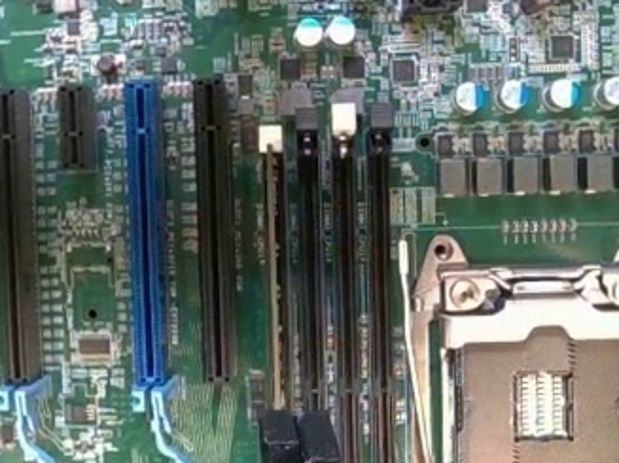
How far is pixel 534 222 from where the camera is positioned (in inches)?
8.92

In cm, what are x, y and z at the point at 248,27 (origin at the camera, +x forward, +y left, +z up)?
(22.3, 1.8, 6.2)

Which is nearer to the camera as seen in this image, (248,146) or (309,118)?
(309,118)

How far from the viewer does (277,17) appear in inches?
8.78

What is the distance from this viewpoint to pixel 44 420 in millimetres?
227

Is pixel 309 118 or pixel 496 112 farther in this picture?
pixel 496 112

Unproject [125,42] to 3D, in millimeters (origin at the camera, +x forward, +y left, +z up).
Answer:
(222, 56, 58)

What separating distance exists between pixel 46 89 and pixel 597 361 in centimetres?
18.4

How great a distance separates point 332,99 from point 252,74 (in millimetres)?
26

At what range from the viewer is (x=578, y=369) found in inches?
8.93

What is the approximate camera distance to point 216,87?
0.700 feet

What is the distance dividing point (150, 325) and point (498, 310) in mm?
102

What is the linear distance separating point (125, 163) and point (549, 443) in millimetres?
152

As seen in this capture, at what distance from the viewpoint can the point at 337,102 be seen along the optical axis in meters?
0.218

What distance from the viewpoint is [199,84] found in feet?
0.704

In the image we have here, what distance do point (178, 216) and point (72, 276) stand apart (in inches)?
1.51

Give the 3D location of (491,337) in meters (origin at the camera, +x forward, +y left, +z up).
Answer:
(0.220, -0.051, -0.030)

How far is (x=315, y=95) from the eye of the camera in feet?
0.735

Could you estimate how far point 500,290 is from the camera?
22.4cm

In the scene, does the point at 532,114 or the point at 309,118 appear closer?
the point at 309,118

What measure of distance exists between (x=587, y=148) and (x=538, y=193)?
19 millimetres
